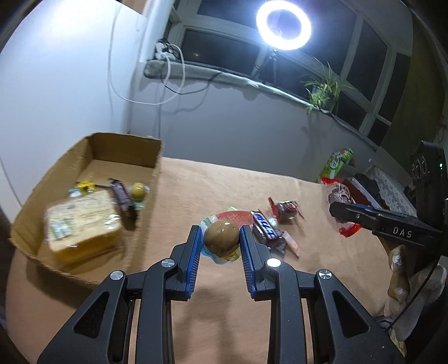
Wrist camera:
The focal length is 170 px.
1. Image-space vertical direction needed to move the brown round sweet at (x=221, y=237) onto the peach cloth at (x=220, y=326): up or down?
Down.
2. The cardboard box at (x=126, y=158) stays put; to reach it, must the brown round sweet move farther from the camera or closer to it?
Farther.
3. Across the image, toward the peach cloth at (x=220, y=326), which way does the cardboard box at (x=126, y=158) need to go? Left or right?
Right.
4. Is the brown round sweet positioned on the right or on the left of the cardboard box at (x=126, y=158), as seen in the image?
Right.
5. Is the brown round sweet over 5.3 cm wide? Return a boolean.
False
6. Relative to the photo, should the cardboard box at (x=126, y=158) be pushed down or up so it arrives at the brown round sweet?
Down.
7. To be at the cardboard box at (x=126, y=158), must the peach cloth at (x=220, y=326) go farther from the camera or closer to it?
Farther.
